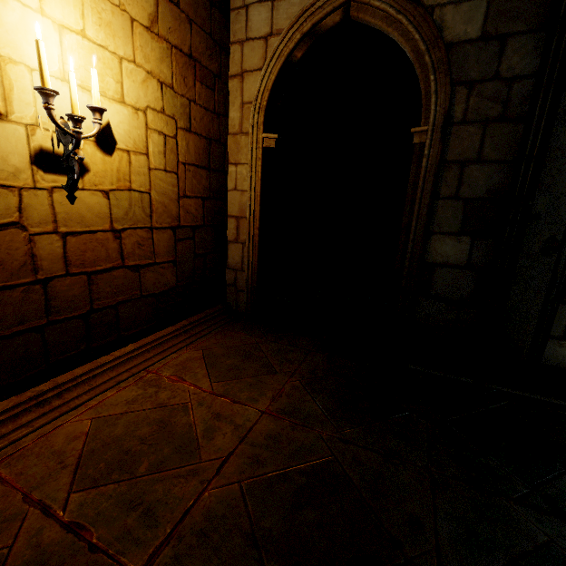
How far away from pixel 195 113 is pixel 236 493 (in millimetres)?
3640

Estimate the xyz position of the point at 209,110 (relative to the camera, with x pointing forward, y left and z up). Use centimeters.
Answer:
(354, 89, 210)

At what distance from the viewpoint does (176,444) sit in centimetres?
201

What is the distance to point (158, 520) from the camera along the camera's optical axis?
152 cm

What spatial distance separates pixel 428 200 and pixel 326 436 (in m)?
2.58

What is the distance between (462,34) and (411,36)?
0.48 meters

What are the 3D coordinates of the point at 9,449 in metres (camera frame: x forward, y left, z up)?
(1.88, 1.80, -1.09)

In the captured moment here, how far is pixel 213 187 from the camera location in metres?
3.82

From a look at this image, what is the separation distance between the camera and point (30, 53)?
75.1 inches

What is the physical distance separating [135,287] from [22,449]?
1.50 metres

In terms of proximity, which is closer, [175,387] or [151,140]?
[175,387]

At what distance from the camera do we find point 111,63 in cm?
239

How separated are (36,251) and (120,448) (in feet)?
4.98

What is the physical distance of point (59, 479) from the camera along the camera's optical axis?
170 centimetres

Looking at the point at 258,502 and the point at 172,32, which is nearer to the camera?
the point at 258,502

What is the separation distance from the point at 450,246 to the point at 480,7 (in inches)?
85.9

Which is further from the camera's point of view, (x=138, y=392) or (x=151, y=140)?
(x=151, y=140)

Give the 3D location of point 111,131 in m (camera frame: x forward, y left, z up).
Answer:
(2.45, 1.46, 1.28)

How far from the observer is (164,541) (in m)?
1.42

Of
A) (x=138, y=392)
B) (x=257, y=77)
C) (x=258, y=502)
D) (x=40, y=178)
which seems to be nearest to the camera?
(x=258, y=502)

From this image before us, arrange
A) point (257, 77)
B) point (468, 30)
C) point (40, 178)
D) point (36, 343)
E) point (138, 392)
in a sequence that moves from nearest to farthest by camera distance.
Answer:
point (40, 178) < point (36, 343) < point (138, 392) < point (468, 30) < point (257, 77)

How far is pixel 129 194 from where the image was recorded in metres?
2.71

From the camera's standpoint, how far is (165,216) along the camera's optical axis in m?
3.16
